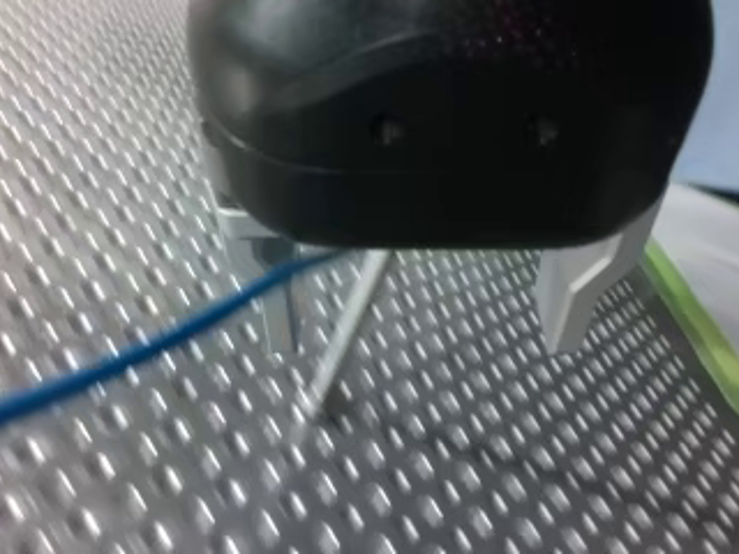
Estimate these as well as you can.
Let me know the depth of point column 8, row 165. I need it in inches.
12.5 in.
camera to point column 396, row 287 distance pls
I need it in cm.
36.4 cm.
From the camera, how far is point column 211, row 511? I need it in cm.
21.2 cm.
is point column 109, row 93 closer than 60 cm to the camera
Yes.
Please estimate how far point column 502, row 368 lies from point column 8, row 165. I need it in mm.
247 mm.
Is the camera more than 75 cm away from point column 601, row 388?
No.
